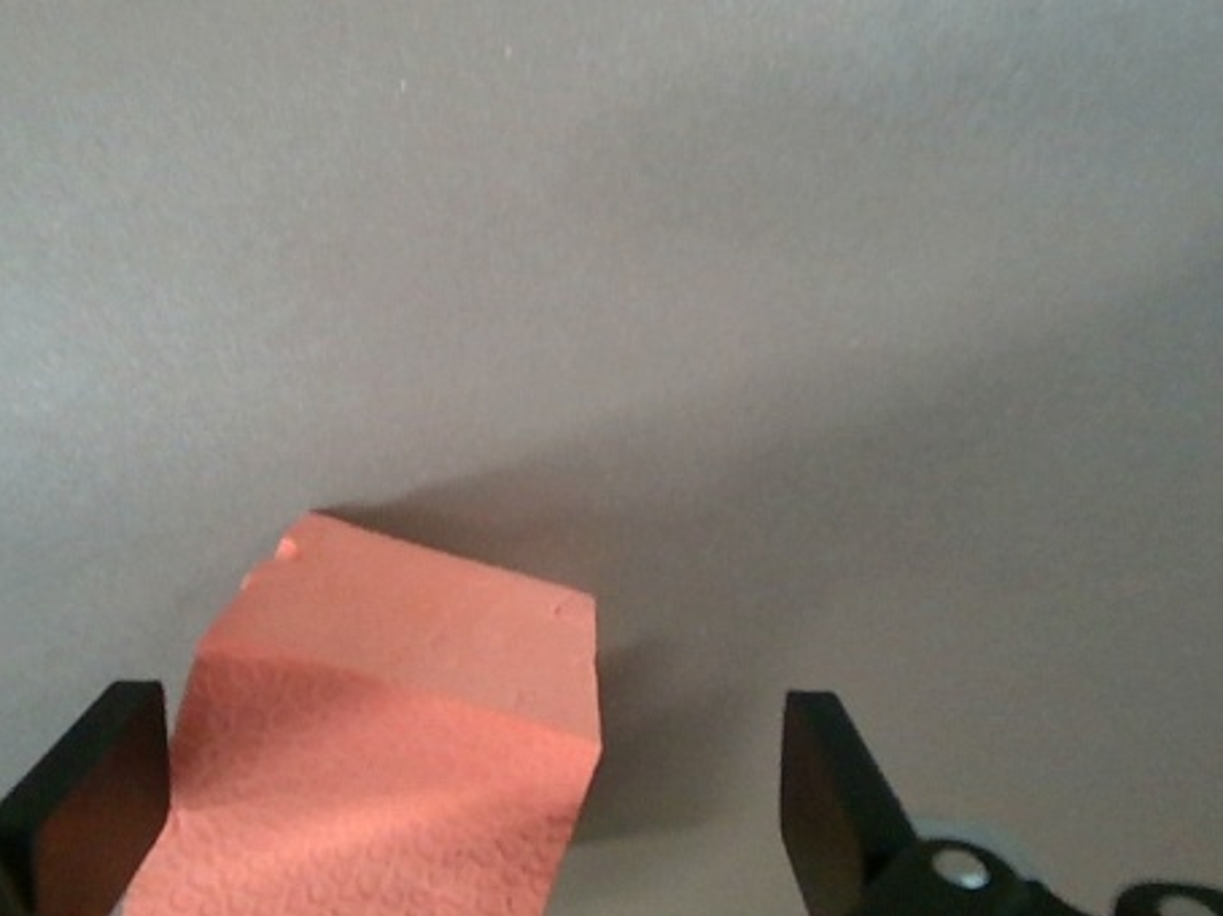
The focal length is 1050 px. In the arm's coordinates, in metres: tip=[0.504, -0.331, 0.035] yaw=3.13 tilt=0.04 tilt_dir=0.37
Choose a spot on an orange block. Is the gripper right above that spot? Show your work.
Orange block: pixel (386, 779)
Spot straight below the gripper: (476, 751)
Offset right in the image ≈ -0.011 m
Offset up in the image ≈ 0.004 m
Image right, in the arm's axes = (cos(yaw), sin(yaw)) = (cos(3.13), sin(3.13)) = (-1.000, 0.012)
Image up, in the arm's axes = (-sin(yaw), cos(yaw)) = (-0.012, -1.000)
Move = offset right × image right + offset up × image up = -0.011 × (-1.000, 0.012) + 0.004 × (-0.012, -1.000) = (0.011, -0.004) m
Goal = tip + move = (0.504, -0.331) + (0.011, -0.004) = (0.515, -0.335) m
Distance to move = √(0.011² + (-0.004)²) = 0.012 m
Lined up (within 0.02 m)? 0.012 < 0.02, so yes
